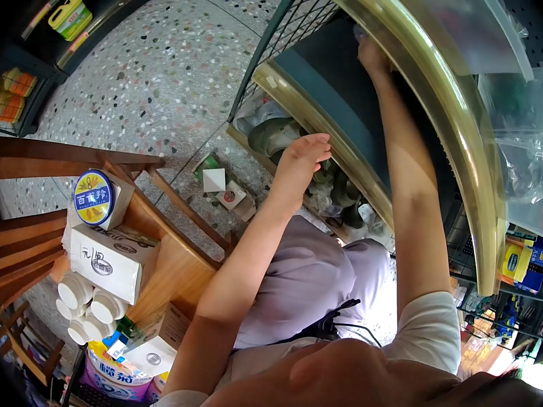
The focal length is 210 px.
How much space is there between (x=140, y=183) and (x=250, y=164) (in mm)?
412

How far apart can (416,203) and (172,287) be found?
0.411m

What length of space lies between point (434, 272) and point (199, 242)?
28.54 inches

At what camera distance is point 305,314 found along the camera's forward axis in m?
0.331

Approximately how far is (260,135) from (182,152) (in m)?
0.333

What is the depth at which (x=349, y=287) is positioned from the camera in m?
0.327

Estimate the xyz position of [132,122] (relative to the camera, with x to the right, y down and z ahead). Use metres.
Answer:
(-0.512, -0.296, 0.597)

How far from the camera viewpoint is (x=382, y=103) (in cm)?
27.8

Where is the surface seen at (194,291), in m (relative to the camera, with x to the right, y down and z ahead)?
(-0.138, 0.156, 0.329)

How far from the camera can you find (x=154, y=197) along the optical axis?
26.51 inches

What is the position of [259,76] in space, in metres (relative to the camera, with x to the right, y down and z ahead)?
(-0.022, -0.203, 0.287)

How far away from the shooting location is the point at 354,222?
23.72 inches

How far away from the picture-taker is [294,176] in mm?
262

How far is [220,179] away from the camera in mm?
592

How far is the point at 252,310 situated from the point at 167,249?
0.198m

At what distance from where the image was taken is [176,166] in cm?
67.1

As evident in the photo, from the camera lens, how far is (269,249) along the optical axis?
0.295m
